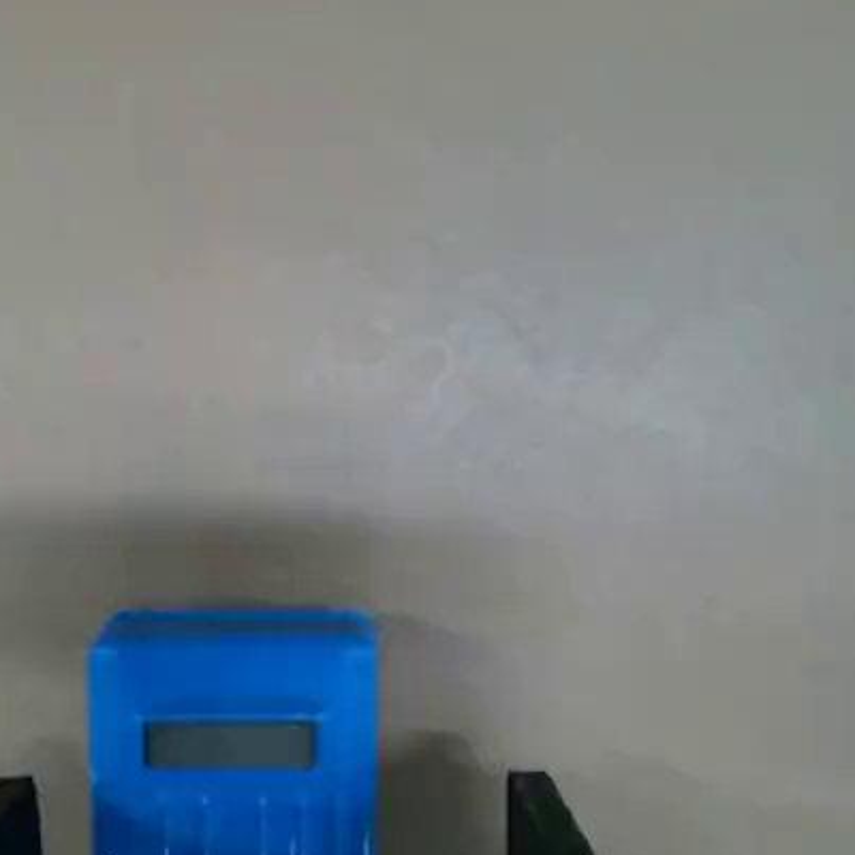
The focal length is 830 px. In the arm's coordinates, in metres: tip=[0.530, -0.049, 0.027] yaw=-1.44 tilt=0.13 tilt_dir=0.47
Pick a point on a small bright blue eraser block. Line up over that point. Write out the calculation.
Small bright blue eraser block: pixel (236, 772)
Spot straight below the gripper: (280, 783)
Offset right in the picture ≈ -0.007 m
Offset up in the picture ≈ 0.005 m
Picture right, in the arm's axes = (cos(yaw), sin(yaw)) = (cos(-1.44), sin(-1.44)) = (0.130, -0.991)
Picture up, in the arm's axes = (-sin(yaw), cos(yaw)) = (0.991, 0.130)
Move = offset right · picture right + offset up · picture up = -0.007 · (0.130, -0.991) + 0.005 · (0.991, 0.130) = (0.004, 0.008) m
New position = tip + move = (0.530, -0.049) + (0.004, 0.008) = (0.534, -0.041) m
Length of the move = √(0.004² + 0.008²) = 0.009 m
Lined up before moving (within 0.02 m)? 0.009 < 0.02, so yes
